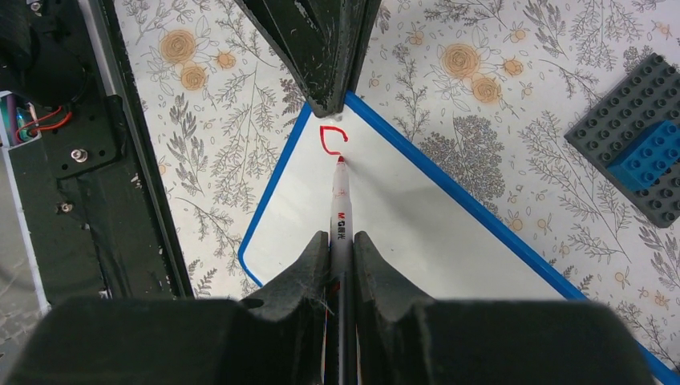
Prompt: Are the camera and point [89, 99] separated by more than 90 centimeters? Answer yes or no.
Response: No

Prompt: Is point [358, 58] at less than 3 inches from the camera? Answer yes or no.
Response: No

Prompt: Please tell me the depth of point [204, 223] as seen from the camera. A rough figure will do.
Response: Around 35 centimeters.

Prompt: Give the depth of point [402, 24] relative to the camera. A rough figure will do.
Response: It's about 37 centimeters away.

